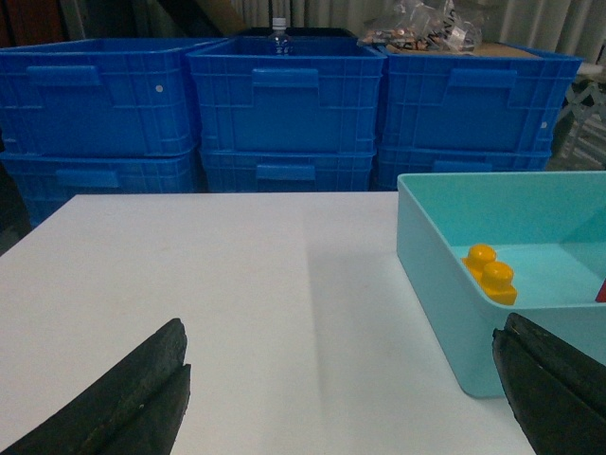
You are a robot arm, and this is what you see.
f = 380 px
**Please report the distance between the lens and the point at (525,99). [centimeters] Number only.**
63.7

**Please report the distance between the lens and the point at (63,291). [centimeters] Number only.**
41.7

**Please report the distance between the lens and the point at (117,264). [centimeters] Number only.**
46.2

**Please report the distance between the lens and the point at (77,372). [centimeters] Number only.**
32.3

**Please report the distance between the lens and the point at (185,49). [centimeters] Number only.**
59.7

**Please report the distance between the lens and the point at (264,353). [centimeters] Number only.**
34.0

